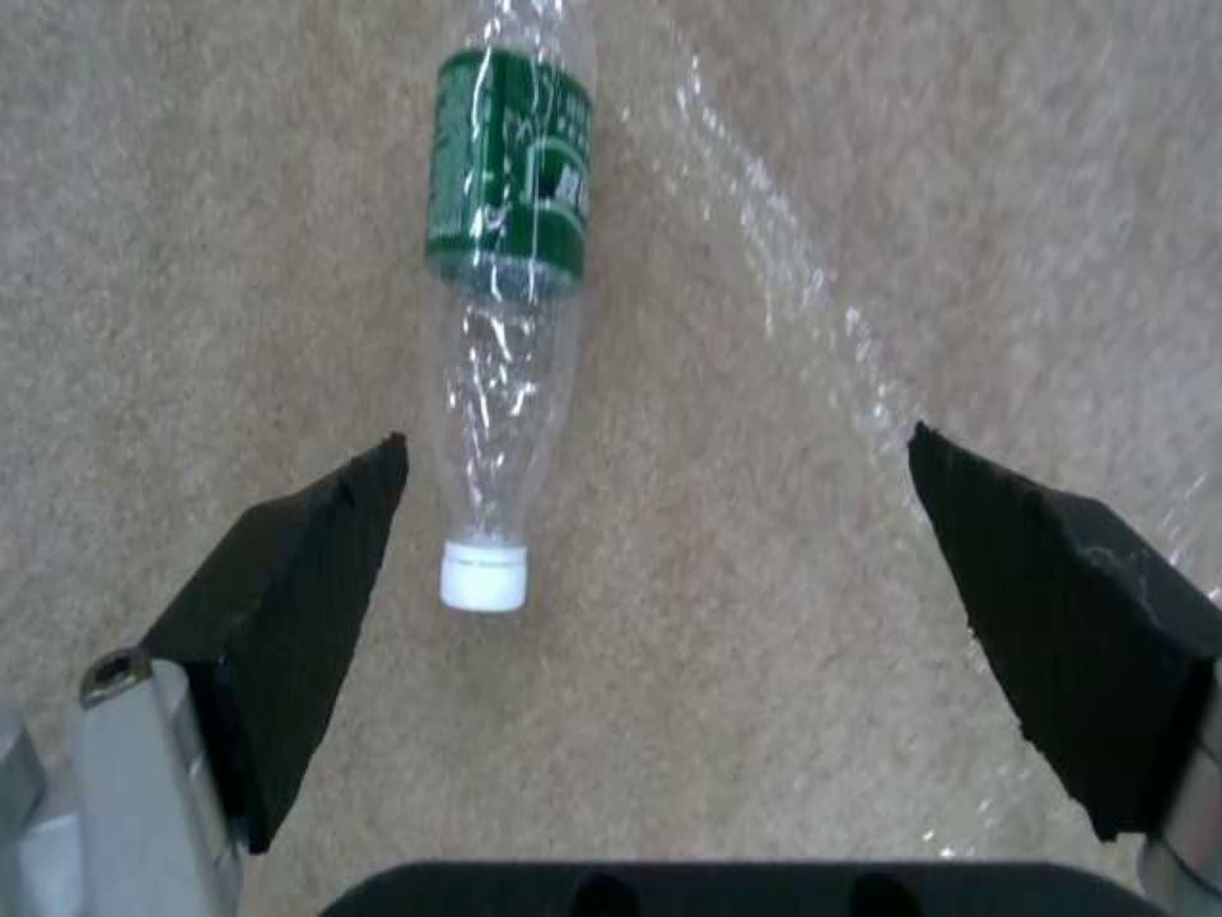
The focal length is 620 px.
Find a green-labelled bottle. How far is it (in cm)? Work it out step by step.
Position in the image: (511, 180)
Opposite edges: (433, 303), (582, 308)
Size in pixels = √((582 − 433)² + (308 − 303)²) = 149 px
Physical size ≈ 5.6 cm
Depth = focal length × physical size / size in pixels = 620 × 5.6 / 149 = 23.3 cm
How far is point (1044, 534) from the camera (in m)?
0.089
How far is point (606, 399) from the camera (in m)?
0.277
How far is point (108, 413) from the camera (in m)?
0.255
